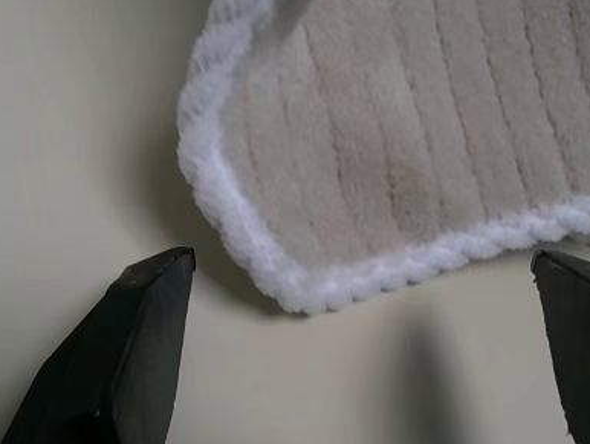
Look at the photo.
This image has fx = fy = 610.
Of the two, the surface at (150,306) and the surface at (479,381), the farther is the surface at (479,381).
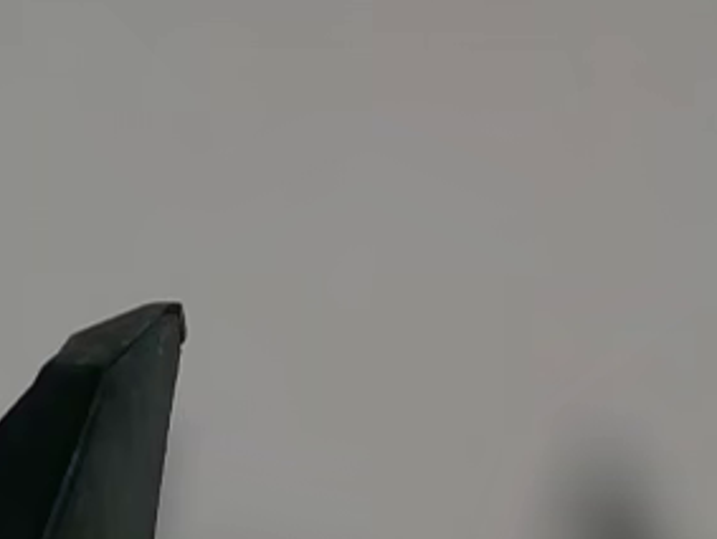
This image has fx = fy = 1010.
Of the two, the surface at (69,150) and the surface at (196,393), the farther is the surface at (69,150).
